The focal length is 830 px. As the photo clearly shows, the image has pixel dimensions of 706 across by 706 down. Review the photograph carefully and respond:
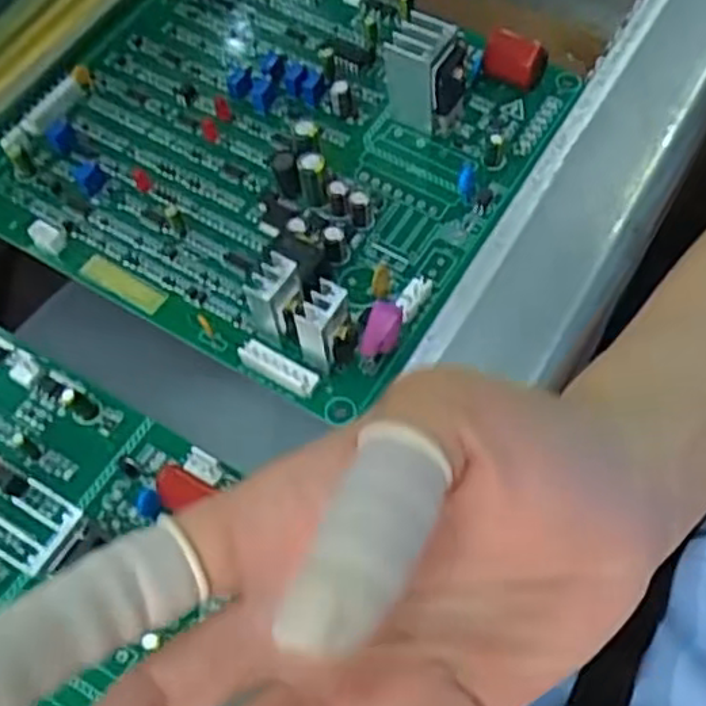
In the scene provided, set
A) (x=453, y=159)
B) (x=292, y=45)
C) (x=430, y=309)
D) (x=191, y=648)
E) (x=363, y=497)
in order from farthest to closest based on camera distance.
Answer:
(x=292, y=45), (x=453, y=159), (x=430, y=309), (x=191, y=648), (x=363, y=497)

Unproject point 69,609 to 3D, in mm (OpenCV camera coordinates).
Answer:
(-53, 48, 157)

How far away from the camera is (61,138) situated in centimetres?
32.8

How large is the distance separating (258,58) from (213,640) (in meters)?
0.253

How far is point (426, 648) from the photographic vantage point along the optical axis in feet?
0.582

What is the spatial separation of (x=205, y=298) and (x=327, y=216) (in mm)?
54

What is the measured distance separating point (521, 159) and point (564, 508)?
0.181m

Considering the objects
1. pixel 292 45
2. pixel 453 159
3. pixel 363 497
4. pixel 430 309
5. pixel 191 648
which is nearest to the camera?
pixel 363 497

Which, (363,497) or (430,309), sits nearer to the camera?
(363,497)

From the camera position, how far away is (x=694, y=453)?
0.214 metres

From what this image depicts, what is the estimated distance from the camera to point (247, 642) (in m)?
0.176

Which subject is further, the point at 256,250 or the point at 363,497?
the point at 256,250

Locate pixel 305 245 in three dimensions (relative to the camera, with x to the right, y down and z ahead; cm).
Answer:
(-1.6, -3.7, 28.7)

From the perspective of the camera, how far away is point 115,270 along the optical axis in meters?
0.303

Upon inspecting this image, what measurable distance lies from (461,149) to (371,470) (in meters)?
0.198

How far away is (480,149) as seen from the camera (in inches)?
12.47

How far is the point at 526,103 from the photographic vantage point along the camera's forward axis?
328 millimetres

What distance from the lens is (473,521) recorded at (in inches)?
6.73

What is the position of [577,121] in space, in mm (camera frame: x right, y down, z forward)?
(86, -88, 314)

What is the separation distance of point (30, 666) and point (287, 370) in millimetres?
134

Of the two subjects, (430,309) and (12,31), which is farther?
(12,31)

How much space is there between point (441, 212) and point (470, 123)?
0.045 m

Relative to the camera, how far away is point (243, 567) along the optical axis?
0.174m
